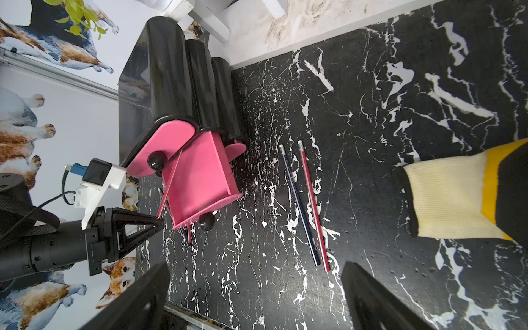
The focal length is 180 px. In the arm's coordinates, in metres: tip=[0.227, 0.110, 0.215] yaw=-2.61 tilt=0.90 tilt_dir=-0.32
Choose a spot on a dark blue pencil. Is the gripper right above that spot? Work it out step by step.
Dark blue pencil: pixel (299, 206)
Spot straight below the gripper: (354, 228)
Gap right in the image ≈ -0.076 m
Gap up in the image ≈ 0.026 m
Image right, in the arm's axes = (cos(yaw), sin(yaw)) = (cos(-2.61), sin(-2.61)) = (-0.862, -0.507)
Image up, in the arm's axes = (-sin(yaw), cos(yaw)) = (0.507, -0.862)
Move = gap right × image right + gap up × image up = -0.076 × (-0.862, -0.507) + 0.026 × (0.507, -0.862) = (0.079, 0.016) m
New position = tip + move = (0.227, 0.110) + (0.079, 0.016) = (0.306, 0.126) m
Length of the move = √(0.079² + 0.016²) = 0.081 m
Lined up (within 0.02 m)? 0.081 ≥ 0.02, so no
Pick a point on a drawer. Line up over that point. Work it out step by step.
Drawer: pixel (200, 176)
Spot straight below the gripper: (354, 228)
Gap right in the image ≈ -0.245 m
Gap up in the image ≈ 0.074 m
Image right, in the arm's axes = (cos(yaw), sin(yaw)) = (cos(-2.61), sin(-2.61)) = (-0.862, -0.507)
Image up, in the arm's axes = (-sin(yaw), cos(yaw)) = (0.507, -0.862)
Move = gap right × image right + gap up × image up = -0.245 × (-0.862, -0.507) + 0.074 × (0.507, -0.862) = (0.249, 0.060) m
New position = tip + move = (0.227, 0.110) + (0.249, 0.060) = (0.476, 0.170) m
Length of the move = √(0.249² + 0.060²) = 0.256 m
Lined up before moving (within 0.02 m)? 0.256 ≥ 0.02, so no
